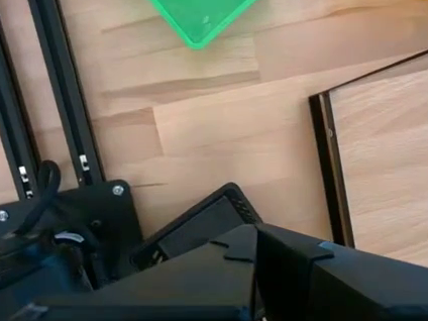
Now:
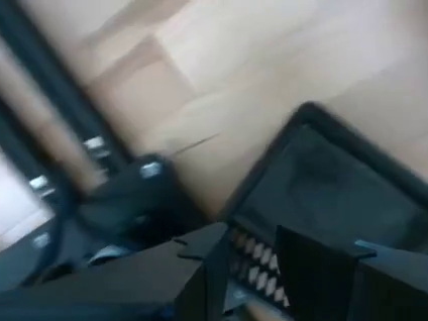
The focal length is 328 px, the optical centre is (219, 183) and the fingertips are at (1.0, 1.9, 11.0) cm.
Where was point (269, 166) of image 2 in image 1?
[191, 217]
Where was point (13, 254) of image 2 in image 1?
out of view
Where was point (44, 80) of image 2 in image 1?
[66, 104]
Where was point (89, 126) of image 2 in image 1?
[84, 145]
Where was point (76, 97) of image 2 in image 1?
[84, 123]
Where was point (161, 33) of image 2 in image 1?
[156, 109]
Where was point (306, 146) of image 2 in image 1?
[220, 211]
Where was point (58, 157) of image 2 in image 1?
[45, 157]
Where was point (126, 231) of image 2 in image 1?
[86, 227]
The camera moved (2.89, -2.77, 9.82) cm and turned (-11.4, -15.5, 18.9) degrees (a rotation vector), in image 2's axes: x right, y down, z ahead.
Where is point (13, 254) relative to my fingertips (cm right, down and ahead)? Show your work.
Same point in image 1: out of view, so can't triangulate
Depth by eye ≈ 24.5 cm
Right of the camera ≈ -15.6 cm
Down from the camera ≈ 5.4 cm
Offset = (right, down, depth) − fingertips = (-15.6, 5.4, 24.5) − (1.0, 1.9, 11.0) = (-16.6, 3.5, 13.5) cm
Would closing now pinch that exact spot? no
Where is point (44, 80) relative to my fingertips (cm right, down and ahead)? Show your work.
Same point in image 1: (66, 104)
Lens distortion: small
Corrected for the turn = (66, 104) rotated by (11.4, 15.5, -18.9) degrees = (131, 82)
Disparity in x = 131 − 44 = 87 px
Pixels from centre = 131 − 219 = -88 px
Depth = (focal length × move right − pixels from centre × move ahead) ÷ disparity = (328 × 2.89 − (-88) × 9.82) ÷ 87 = (947.92 − (-864.16)) ÷ 87 = 1812.08 ÷ 87 = 20.8 cm
Right of the camera = (x − centre x) × depth ÷ focal length = (44 − 219) × 20.8 ÷ 328 = -11.1 cm
Down from the camera = (y − centre y) × depth ÷ focal length = (80 − 183) × 20.8 ÷ 328 = -6.5 cm
Offset = (right, down, depth) − fingertips = (-11.1, -6.5, 20.8) − (1.0, 1.9, 11.0) = (-12.1, -8.4, 9.8) cm
Would closing now pinch that exact spot? no
